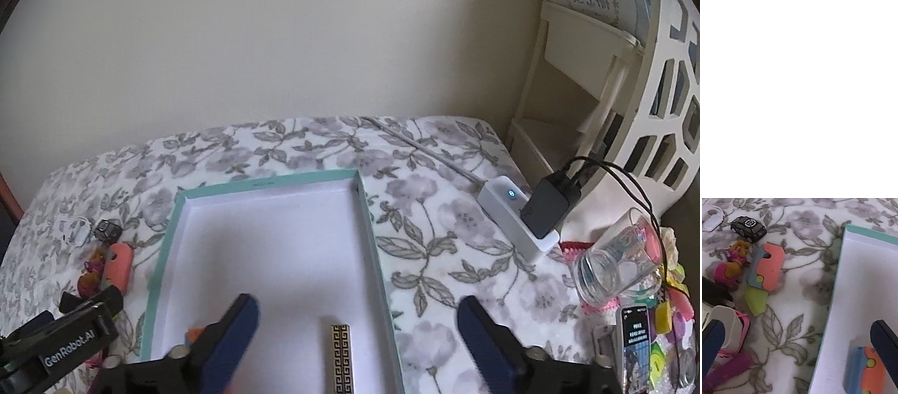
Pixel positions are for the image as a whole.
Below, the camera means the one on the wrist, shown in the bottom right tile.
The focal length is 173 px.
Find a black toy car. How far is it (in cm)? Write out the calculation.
Location: (748, 228)
Edges: (742, 237), (754, 219)
Size in the image = √((754 − 742)² + (237 − 219)²) = 22 px
True size ≈ 3.6 cm
Depth = focal length × true size / size in the image = 173 × 3.6 / 22 = 28.3 cm
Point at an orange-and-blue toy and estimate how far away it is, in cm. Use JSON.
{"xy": [866, 378], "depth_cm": 15.0}
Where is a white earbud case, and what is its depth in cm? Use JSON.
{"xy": [711, 218], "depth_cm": 30.7}
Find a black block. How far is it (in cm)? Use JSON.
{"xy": [707, 290], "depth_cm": 19.2}
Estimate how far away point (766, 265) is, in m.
0.23
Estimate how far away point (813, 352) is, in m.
0.19
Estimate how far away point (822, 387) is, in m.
0.16
